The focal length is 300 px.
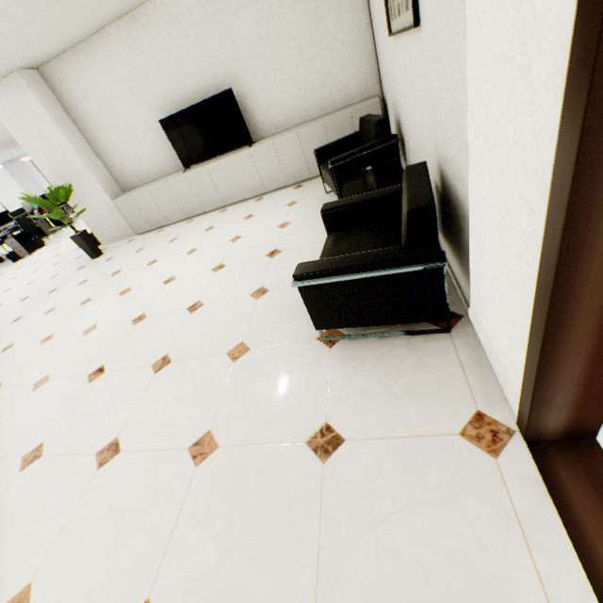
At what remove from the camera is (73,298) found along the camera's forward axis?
4.72m

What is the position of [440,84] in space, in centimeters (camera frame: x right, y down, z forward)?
(70, -110, 153)

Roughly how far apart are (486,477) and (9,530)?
263 cm

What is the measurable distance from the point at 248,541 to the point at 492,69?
2005 mm

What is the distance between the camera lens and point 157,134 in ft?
18.2

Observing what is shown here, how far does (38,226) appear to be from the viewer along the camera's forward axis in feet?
33.0

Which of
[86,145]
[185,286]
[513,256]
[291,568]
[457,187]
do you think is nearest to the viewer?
[513,256]

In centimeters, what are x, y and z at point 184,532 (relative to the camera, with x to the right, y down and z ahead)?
(-56, 111, 145)

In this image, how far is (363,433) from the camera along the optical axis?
1.53 metres

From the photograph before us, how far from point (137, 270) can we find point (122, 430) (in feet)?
10.5

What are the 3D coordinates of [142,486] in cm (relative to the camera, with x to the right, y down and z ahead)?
(-91, 106, 172)

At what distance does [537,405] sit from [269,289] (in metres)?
2.21

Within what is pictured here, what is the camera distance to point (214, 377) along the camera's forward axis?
2225mm

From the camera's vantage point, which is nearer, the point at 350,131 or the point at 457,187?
the point at 457,187

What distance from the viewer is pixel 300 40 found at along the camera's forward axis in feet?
14.8

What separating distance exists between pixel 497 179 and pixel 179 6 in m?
5.71

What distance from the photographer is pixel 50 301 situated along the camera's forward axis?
496 cm

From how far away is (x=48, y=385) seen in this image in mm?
2930

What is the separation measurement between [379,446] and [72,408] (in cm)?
253

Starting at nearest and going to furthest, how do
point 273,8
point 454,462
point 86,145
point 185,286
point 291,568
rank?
1. point 291,568
2. point 454,462
3. point 185,286
4. point 273,8
5. point 86,145

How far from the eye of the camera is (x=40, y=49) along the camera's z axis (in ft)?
14.6

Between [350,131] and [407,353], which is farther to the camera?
[350,131]
